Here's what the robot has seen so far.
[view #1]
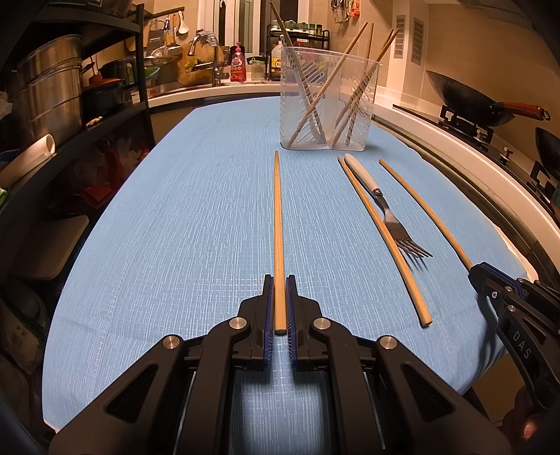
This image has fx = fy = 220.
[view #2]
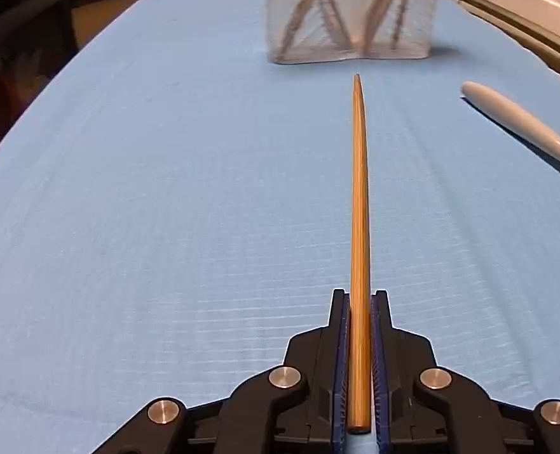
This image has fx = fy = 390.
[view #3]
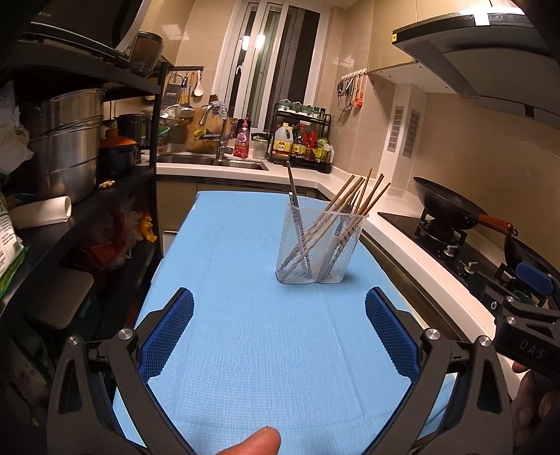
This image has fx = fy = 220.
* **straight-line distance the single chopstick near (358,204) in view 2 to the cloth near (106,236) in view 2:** 117 mm
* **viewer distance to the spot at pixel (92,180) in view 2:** 202 mm
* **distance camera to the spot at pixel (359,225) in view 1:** 181 mm
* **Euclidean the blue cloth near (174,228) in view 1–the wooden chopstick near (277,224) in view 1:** 89 mm
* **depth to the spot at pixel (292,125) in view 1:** 290 mm
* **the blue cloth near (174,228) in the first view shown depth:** 171 mm
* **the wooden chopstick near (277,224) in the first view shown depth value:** 177 mm
